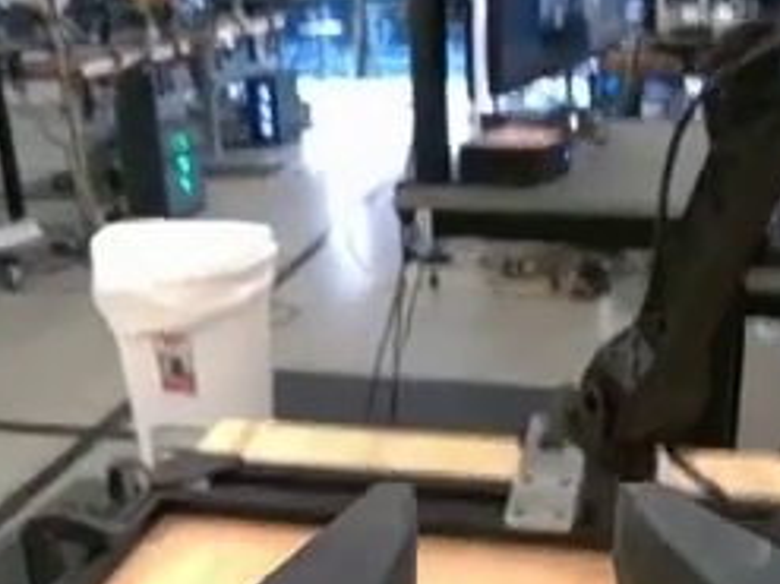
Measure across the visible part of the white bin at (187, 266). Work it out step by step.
True span: about 40.0 cm
Edge pixels: (118, 340), (270, 340)
Span in the image = 270 - 118 = 152 px
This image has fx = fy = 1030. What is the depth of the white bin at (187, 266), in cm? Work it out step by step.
Depth = focal length * true span / span in the image = 1030 * 40.0 / 152 = 271.1 cm
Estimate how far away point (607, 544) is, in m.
0.773
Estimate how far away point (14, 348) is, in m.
3.954
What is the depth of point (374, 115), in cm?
581.0
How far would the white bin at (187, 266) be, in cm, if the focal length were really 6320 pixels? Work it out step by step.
Depth = focal length * true span / span in the image = 6320 * 40.0 / 152 = 1663.2 cm
